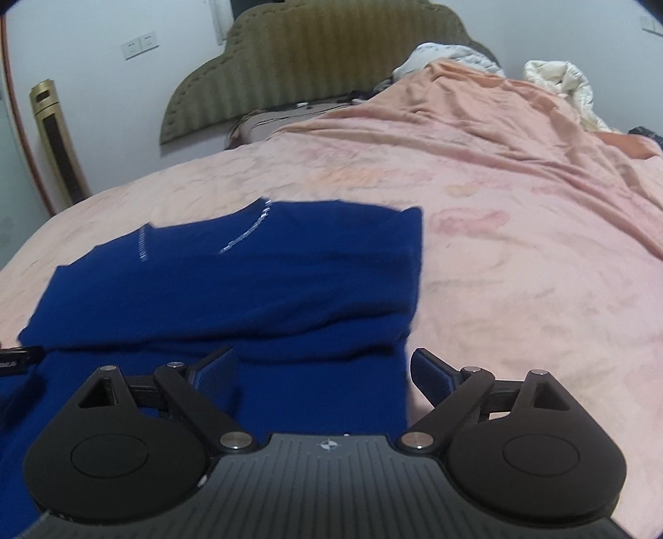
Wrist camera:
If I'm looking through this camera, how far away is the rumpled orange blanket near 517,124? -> around 45.5 centimeters
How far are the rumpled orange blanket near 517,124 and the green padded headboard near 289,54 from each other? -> around 117.4 centimeters
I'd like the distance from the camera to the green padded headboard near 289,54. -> around 117.2 centimeters
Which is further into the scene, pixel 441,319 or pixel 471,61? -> pixel 471,61
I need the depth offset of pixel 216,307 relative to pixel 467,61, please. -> around -42.1 centimeters
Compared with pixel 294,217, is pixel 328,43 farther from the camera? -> yes
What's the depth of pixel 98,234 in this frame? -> around 41.9 centimeters
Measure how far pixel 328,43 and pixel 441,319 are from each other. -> around 153.2 centimeters
